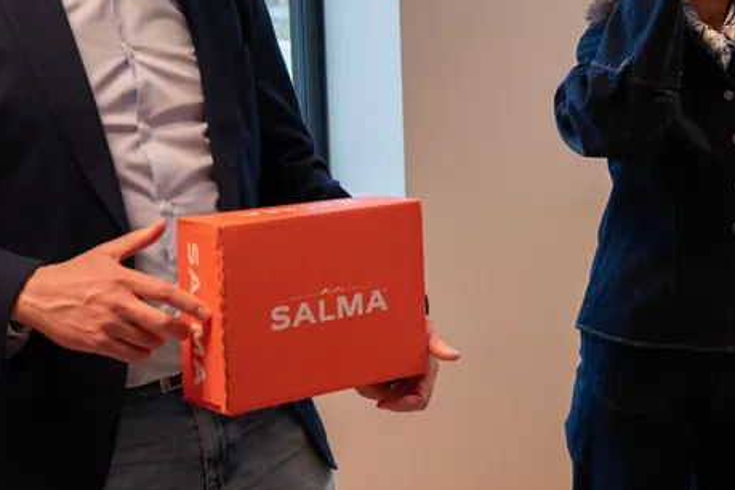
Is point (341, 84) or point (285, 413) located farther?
point (341, 84)

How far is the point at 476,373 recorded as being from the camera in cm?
309

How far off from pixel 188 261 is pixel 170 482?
25 cm

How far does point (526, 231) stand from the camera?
10.2 ft

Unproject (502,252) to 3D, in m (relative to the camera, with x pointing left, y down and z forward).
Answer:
(-0.29, 0.02, 3.07)

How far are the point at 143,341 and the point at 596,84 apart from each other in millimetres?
910

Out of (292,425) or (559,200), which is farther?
(559,200)

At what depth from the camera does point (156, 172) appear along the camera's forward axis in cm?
158

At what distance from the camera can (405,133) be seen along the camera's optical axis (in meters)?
2.89

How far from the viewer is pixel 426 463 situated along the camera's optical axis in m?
3.09

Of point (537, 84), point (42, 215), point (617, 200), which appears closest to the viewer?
point (42, 215)

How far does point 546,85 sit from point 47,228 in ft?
5.68

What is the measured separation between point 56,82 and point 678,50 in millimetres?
936

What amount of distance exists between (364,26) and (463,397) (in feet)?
2.66

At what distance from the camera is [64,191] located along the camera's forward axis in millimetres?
1516

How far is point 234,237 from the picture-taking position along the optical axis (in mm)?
1435

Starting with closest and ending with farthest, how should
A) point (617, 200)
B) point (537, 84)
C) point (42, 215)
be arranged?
point (42, 215)
point (617, 200)
point (537, 84)

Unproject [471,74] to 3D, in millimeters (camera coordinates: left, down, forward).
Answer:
(-213, -350, 2964)

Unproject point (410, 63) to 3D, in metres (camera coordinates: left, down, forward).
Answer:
(-0.09, -0.36, 2.88)

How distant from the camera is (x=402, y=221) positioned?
5.11ft

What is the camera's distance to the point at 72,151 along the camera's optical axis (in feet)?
4.95

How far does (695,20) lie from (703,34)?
37mm
